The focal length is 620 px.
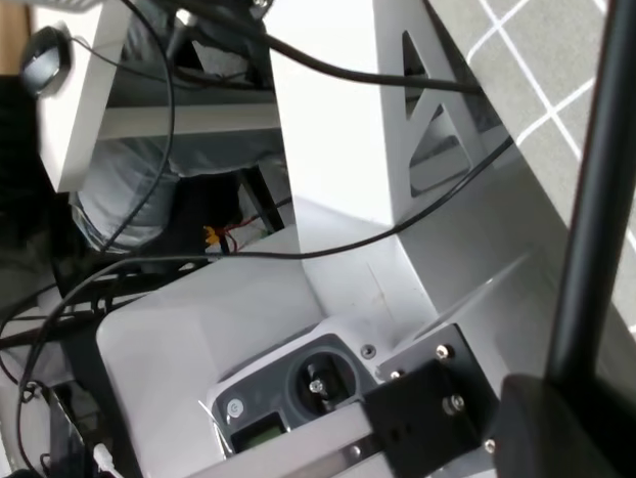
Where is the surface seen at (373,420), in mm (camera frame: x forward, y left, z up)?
(285, -26, -83)

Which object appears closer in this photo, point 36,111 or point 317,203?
point 317,203

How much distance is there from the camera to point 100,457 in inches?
18.48

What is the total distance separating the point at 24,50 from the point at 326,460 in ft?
2.115

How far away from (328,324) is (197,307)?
0.475ft

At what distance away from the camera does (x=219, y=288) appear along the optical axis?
553mm

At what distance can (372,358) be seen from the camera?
0.432m

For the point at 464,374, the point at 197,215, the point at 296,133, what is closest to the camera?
the point at 464,374

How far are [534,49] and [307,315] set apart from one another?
0.329 m

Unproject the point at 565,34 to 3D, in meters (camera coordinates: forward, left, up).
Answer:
(0.263, -0.102, 0.084)

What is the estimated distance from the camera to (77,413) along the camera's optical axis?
0.503m

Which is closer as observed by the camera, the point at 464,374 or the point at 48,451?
the point at 464,374

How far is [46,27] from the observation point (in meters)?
0.679

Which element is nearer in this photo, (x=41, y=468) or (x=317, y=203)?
(x=317, y=203)

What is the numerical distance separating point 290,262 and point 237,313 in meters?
0.069

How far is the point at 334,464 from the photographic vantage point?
27.3cm

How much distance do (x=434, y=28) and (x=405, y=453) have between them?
10.01 inches

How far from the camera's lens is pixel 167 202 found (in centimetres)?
118.1

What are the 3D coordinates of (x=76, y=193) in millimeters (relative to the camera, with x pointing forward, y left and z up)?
(1118, 432, 80)

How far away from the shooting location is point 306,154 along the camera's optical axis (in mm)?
483

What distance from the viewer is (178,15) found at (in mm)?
422

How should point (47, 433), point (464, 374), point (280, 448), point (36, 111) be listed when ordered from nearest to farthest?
point (280, 448), point (464, 374), point (47, 433), point (36, 111)

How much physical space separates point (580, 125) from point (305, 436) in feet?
0.573
